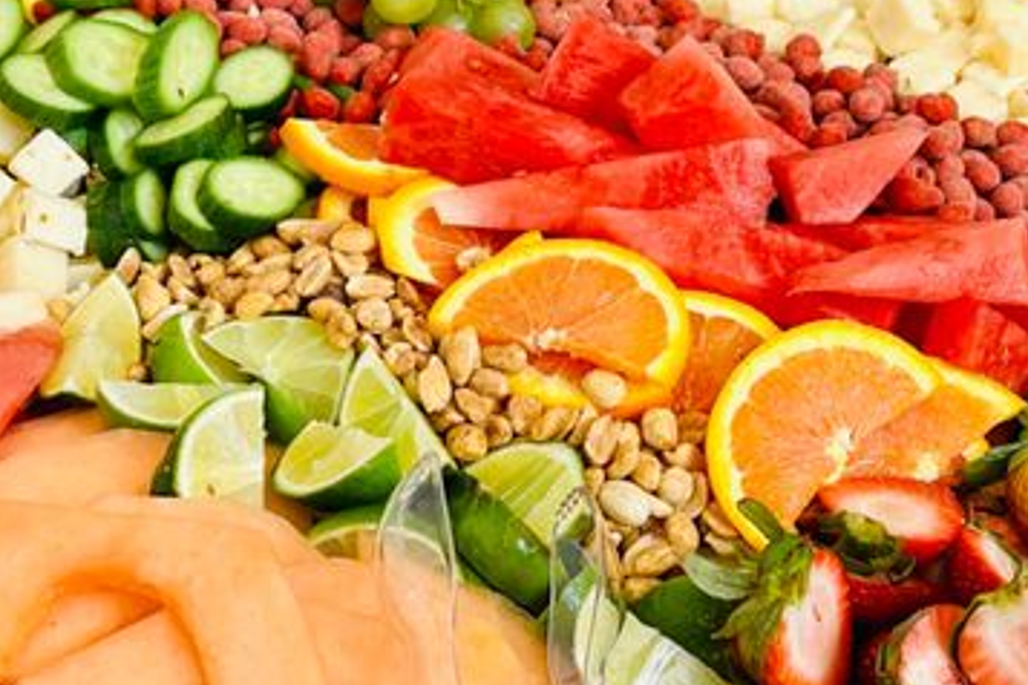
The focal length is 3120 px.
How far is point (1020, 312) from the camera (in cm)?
92.2
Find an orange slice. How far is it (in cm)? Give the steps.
Position in the image: (833, 413)
Endpoints: (704, 453), (992, 381)
Size in pixels = sqrt((992 - 704)**2 + (453 - 381)**2) = 297 px
Actual size ~ 8.3 cm
Distance = focal length * actual size / size in pixels = 3120 * 8.3 / 297 = 87.2 cm
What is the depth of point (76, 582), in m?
0.80
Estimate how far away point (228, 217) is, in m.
0.94
